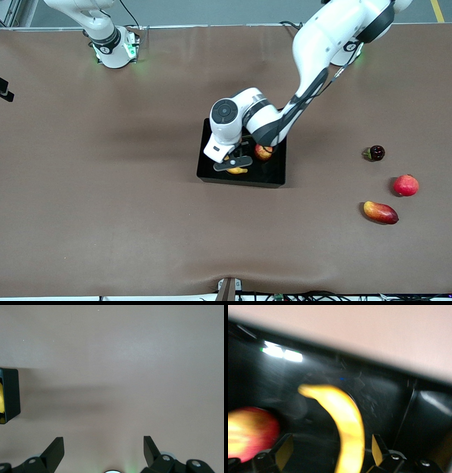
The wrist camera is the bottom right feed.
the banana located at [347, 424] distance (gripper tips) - 4.1 centimetres
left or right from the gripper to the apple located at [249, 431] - Left
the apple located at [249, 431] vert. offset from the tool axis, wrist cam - Up 0.8 centimetres
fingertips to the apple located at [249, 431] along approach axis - 1.0 centimetres
